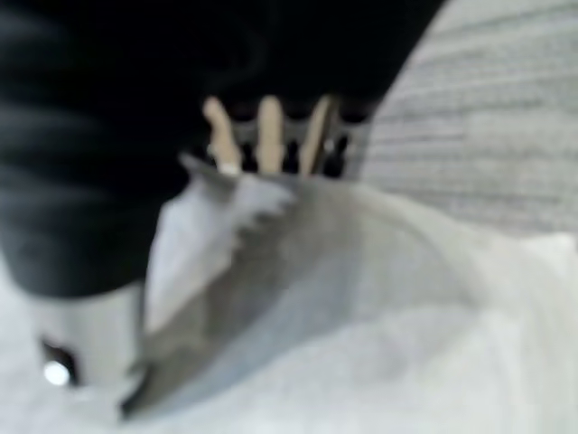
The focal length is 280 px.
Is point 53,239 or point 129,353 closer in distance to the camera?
point 53,239

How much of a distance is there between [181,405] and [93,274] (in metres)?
0.089

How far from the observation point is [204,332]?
13.5 cm

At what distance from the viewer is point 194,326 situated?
132mm

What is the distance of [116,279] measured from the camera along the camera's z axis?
79mm

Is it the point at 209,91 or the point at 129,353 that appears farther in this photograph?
the point at 129,353

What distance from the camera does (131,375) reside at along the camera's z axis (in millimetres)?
101

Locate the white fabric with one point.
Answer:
(361, 316)

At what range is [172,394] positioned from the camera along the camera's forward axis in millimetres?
124

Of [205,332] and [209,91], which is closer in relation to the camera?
[209,91]

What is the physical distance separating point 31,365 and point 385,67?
210mm

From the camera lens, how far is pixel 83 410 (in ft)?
0.356

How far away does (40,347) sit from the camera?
3.45 inches

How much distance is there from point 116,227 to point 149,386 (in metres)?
0.085

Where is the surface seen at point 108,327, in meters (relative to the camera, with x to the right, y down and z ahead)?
(-0.049, 0.029, 0.085)

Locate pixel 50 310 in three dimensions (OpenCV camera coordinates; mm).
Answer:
(-62, 22, 78)

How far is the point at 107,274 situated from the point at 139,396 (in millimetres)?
75

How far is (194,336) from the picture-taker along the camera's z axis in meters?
0.128
